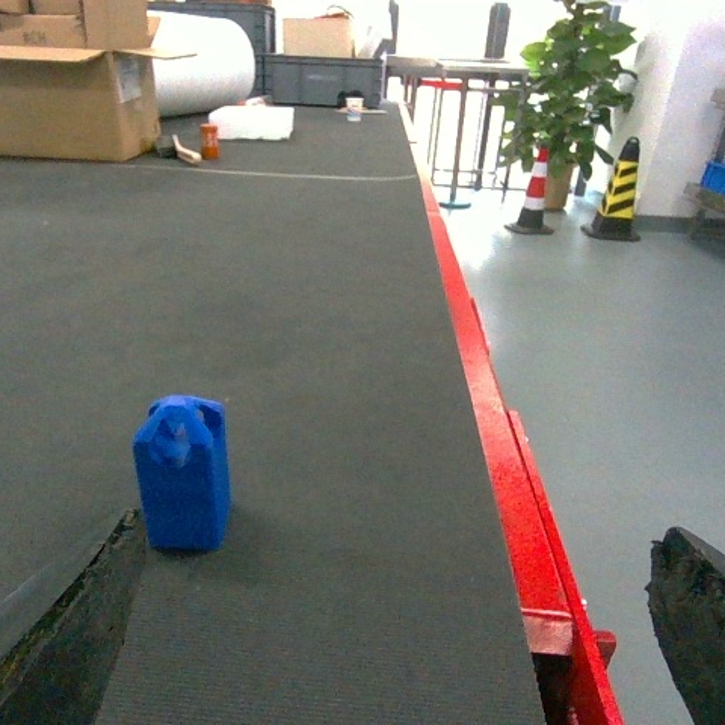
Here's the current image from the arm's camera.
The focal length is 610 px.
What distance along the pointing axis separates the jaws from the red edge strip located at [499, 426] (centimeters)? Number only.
35.5
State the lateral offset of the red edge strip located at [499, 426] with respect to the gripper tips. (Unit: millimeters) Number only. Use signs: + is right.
130
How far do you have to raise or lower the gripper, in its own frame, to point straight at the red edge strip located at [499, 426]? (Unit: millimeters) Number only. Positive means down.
230
